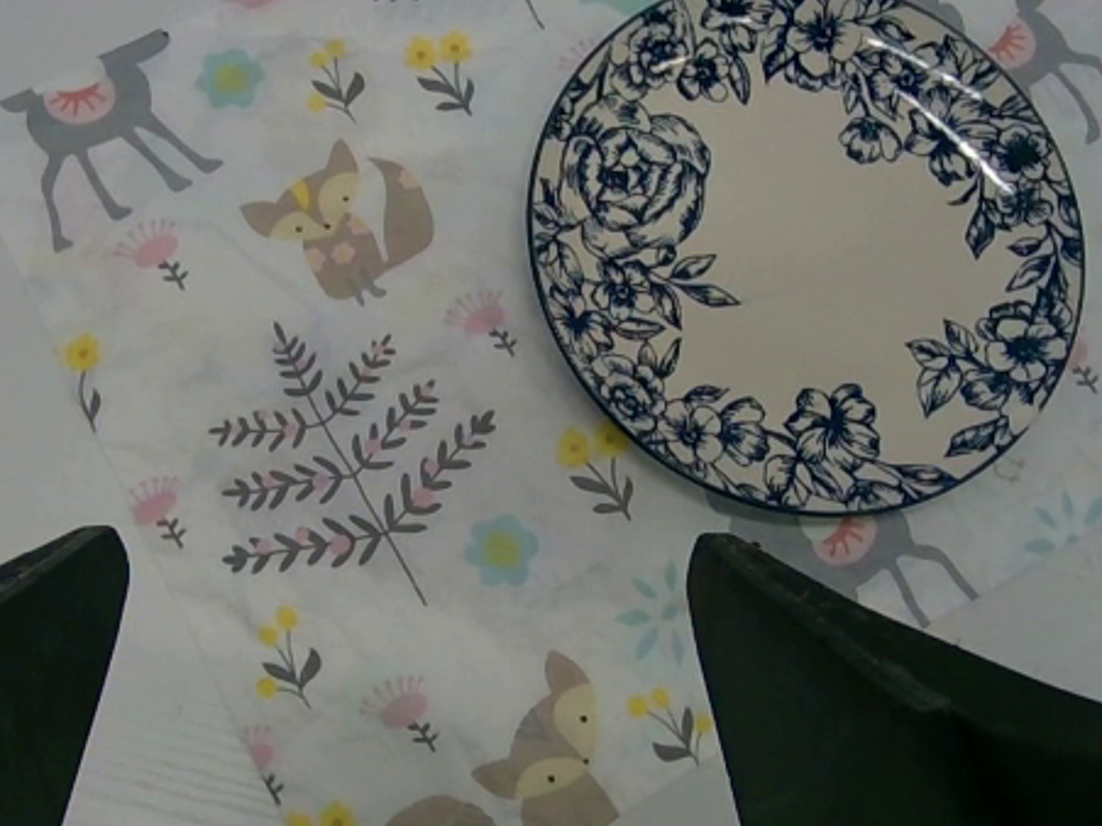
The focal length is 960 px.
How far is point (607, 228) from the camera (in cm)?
36.7
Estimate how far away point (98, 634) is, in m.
0.14
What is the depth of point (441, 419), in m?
0.36
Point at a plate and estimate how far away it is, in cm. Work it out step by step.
Location: (807, 223)
Endpoints: (605, 42), (1009, 446)
Size in the image = √((1009 - 605)² + (446 - 42)²) = 571 px
Physical size ≈ 21.7 cm
Depth = focal length · physical size / size in the image = 960 · 21.7 / 571 = 36.5 cm
